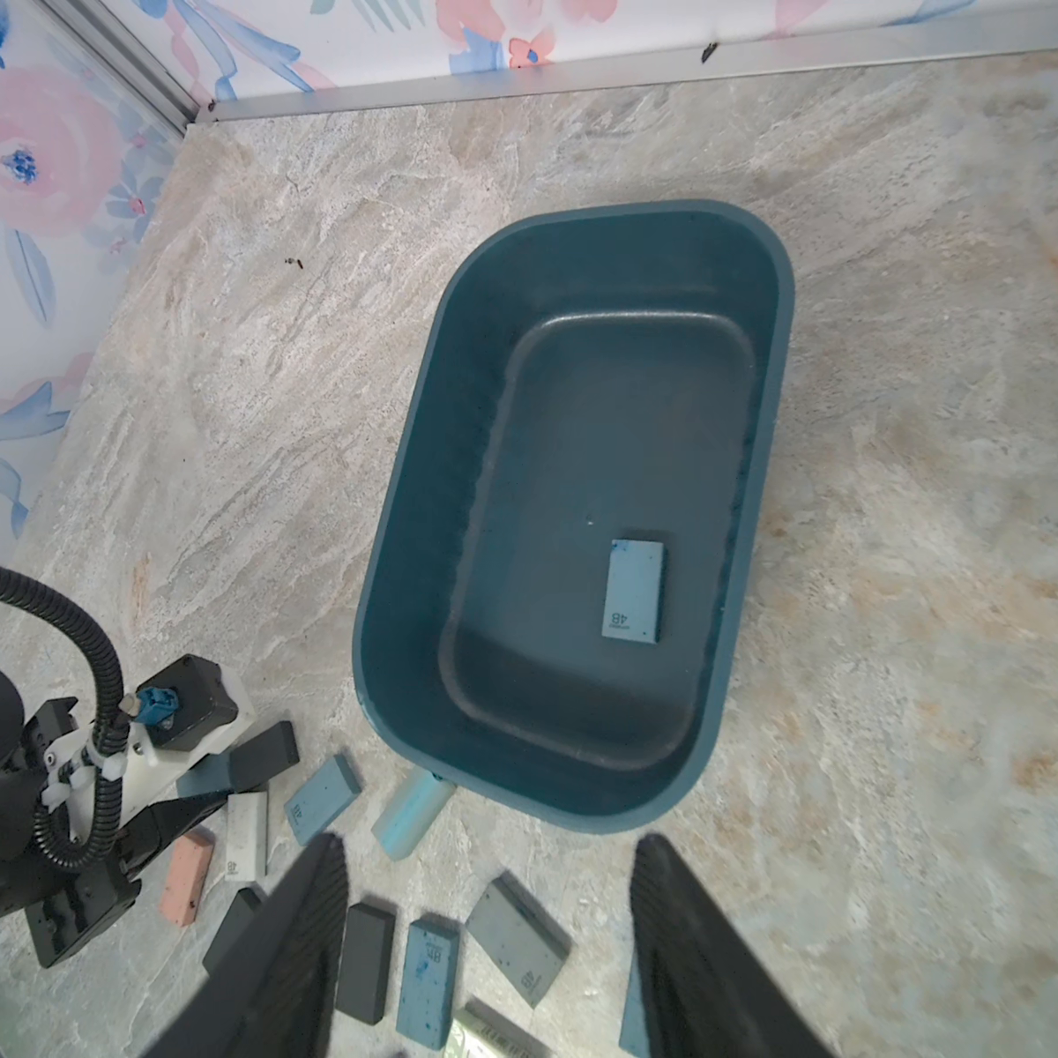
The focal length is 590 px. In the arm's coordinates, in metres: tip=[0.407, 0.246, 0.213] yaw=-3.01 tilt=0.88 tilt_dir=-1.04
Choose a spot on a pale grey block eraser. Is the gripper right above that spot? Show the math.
Pale grey block eraser: pixel (639, 556)
Spot straight below the gripper: (654, 801)
Offset right in the image ≈ -0.008 m
Offset up in the image ≈ 0.096 m
Image right, in the arm's axes = (cos(yaw), sin(yaw)) = (cos(-3.01), sin(-3.01)) = (-0.991, -0.131)
Image up, in the arm's axes = (-sin(yaw), cos(yaw)) = (0.131, -0.991)
Move = offset right * image right + offset up * image up = -0.008 * (-0.991, -0.131) + 0.096 * (0.131, -0.991) = (0.021, -0.094) m
New position = tip + move = (0.407, 0.246) + (0.021, -0.094) = (0.428, 0.152) m
Distance to move = sqrt(0.021^2 + (-0.094)^2) = 0.096 m
Lined up (within 0.02 m)? 0.096 >= 0.02, so no
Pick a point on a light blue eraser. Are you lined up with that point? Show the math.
Light blue eraser: pixel (328, 791)
Spot straight below the gripper: (654, 801)
Offset right in the image ≈ -0.190 m
Offset up in the image ≈ -0.007 m
Image right, in the arm's axes = (cos(yaw), sin(yaw)) = (cos(-3.01), sin(-3.01)) = (-0.991, -0.131)
Image up, in the arm's axes = (-sin(yaw), cos(yaw)) = (0.131, -0.991)
Move = offset right * image right + offset up * image up = -0.190 * (-0.991, -0.131) + (-0.007) * (0.131, -0.991) = (0.187, 0.032) m
New position = tip + move = (0.407, 0.246) + (0.187, 0.032) = (0.594, 0.278) m
Distance to move = sqrt(0.187^2 + 0.032^2) = 0.190 m
Lined up (within 0.02 m)? 0.190 >= 0.02, so no
